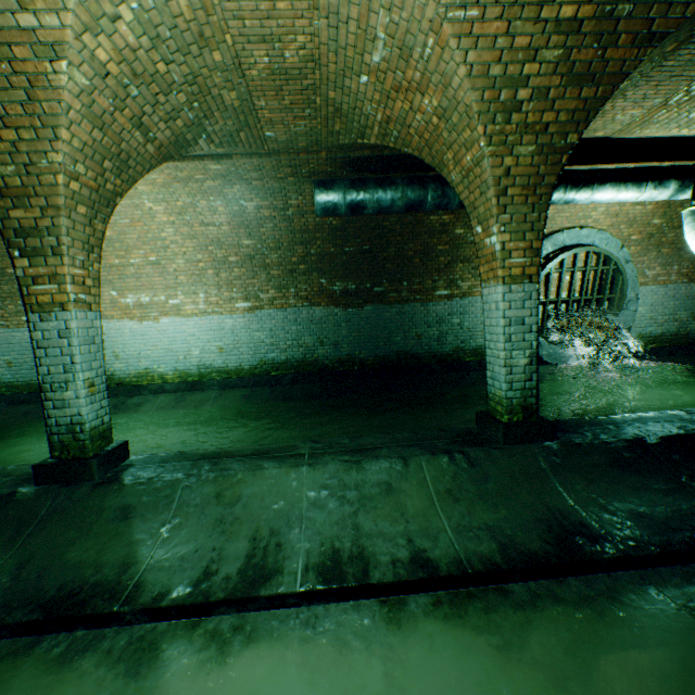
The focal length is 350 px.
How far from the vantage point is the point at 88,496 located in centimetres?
347

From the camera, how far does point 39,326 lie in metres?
3.59

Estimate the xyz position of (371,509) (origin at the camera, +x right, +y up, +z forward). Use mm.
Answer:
(229, -1521, 3256)

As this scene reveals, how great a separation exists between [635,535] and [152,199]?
882 centimetres

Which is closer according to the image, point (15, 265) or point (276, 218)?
point (15, 265)

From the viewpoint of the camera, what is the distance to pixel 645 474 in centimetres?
351

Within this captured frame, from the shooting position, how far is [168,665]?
2.11 m

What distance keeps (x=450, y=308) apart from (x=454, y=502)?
20.8ft

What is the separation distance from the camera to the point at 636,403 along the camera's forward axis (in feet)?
22.3

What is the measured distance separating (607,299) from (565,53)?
26.1 ft

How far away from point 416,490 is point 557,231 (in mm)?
7934

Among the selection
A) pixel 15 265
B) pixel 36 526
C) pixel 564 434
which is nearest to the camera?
pixel 36 526

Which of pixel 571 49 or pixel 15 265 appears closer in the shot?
pixel 571 49

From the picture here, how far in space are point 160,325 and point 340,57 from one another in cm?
707

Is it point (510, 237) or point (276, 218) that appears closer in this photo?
point (510, 237)

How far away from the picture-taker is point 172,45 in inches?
129

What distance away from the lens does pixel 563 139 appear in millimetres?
3492

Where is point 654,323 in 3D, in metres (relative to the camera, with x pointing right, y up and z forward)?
(8.21, 0.65, 9.30)

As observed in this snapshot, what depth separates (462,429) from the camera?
4543 mm

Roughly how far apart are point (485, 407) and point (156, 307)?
7.91 m

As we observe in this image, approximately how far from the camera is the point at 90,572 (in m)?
2.76

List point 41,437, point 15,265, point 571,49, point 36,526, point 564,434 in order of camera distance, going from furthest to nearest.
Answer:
point 41,437, point 564,434, point 15,265, point 36,526, point 571,49

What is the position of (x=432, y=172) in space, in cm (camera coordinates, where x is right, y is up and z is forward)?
(166, 341, 676)
